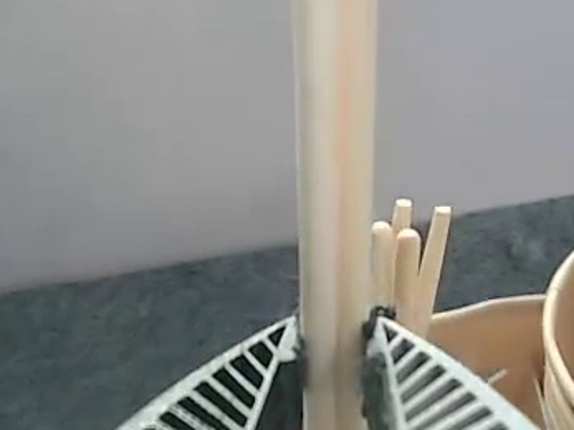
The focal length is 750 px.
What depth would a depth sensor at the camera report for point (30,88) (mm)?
380

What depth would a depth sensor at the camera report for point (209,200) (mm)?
442

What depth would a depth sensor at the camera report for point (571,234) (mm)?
441

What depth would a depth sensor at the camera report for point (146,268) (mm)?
472

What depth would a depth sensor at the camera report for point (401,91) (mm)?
404

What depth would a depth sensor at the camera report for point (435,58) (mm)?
391

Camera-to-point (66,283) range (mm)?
472

